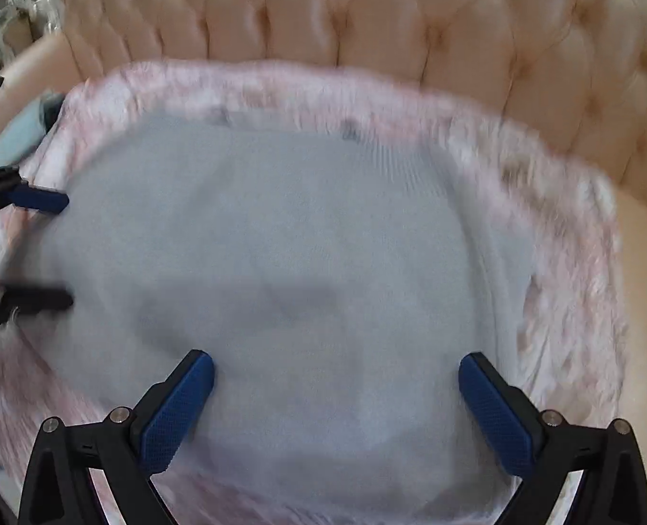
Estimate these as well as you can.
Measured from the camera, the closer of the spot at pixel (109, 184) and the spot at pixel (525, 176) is the spot at pixel (109, 184).
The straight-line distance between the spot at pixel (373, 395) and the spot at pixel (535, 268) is 0.142 m.
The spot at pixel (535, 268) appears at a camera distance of 0.159 m.
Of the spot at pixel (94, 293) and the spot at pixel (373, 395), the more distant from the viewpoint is the spot at pixel (94, 293).
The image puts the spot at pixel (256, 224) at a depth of 0.155 m.
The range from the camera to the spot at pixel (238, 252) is 0.144 m.
